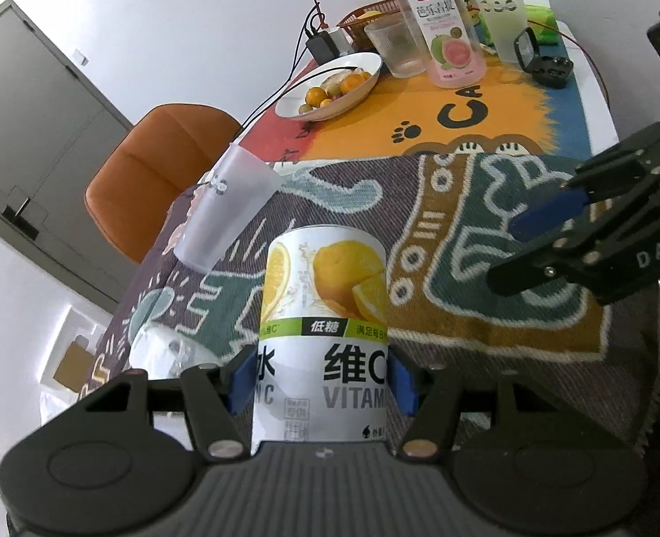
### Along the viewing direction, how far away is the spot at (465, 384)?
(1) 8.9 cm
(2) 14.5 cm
(1) 8.9 cm

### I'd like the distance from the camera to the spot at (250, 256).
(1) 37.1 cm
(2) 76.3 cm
(1) 37.1 cm

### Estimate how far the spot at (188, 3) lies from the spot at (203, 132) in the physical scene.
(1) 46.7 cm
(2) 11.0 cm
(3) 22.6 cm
(1) 46.7 cm

